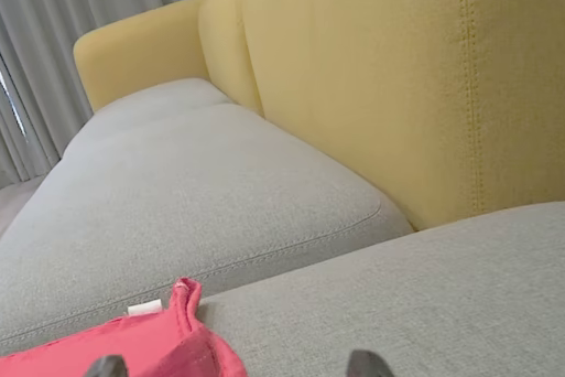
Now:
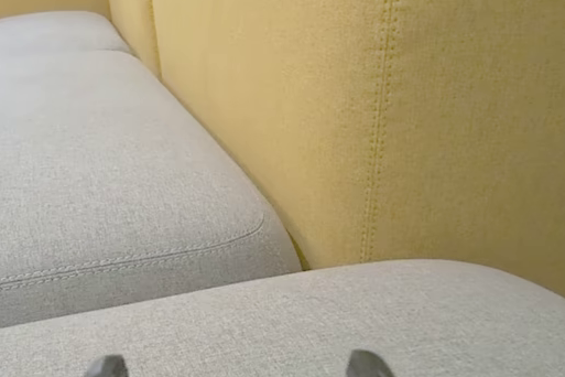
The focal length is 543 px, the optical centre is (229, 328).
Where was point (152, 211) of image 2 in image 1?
[285, 210]
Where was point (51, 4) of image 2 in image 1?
[156, 79]
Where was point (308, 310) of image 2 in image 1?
[431, 247]
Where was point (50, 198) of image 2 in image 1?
[202, 215]
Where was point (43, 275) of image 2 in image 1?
[207, 270]
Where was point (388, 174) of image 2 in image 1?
[487, 142]
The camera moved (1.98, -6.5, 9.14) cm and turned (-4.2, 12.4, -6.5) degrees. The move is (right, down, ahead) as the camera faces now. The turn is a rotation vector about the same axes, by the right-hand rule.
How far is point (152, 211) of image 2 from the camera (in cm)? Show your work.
Same point in image 1: (285, 210)
Lens distortion: small
Corrected for the turn = (285, 210) rotated by (4.2, -12.4, 6.5) degrees = (183, 168)
Disparity in y = 168 − 211 = -43 px
Pixels from centre = 168 − 328 = -160 px
Depth = (focal length × move down − pixels from centre × move ahead) / disparity = (543 × (-6.5) − (-160) × 9.14) / (-43) = (-3529.5 − (-1462.4)) / (-43) = -2067.1 / (-43) = 48.1 cm
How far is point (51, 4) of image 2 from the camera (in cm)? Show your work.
Same point in image 1: (156, 79)
Lens distortion: small
Corrected for the turn = (156, 79) rotated by (4.2, -12.4, 6.5) degrees = (60, 0)
Disparity in x = 60 − 51 = 9 px, too small to triangulate
Depth by eye ≈ 225.2 cm
